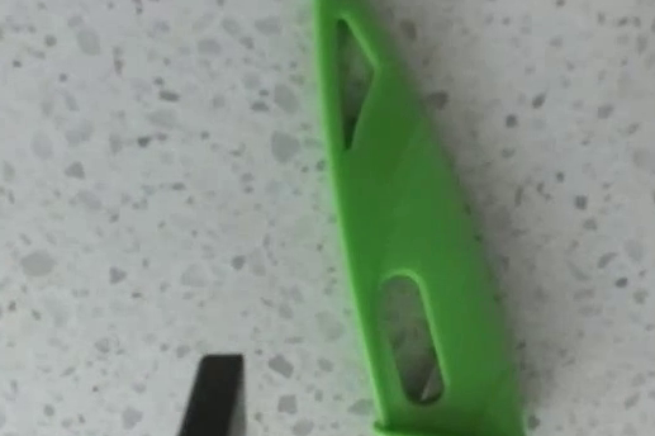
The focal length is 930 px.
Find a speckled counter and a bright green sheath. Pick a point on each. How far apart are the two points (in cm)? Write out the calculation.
Speckled counter: pixel (70, 152), depth ≈ 16.7 cm
Bright green sheath: pixel (408, 203), depth ≈ 16.8 cm
Offset across the image ≈ 6.1 cm
Depth offset = 16.8 - 16.7 = 0.1 cm
Straight-line distance = √(offset across the image² + depth offset²) = √(6.1² + 0.1²) = 6.1 cm
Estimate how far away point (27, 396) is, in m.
0.179
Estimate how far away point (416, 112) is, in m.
0.166
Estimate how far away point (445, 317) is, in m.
0.174
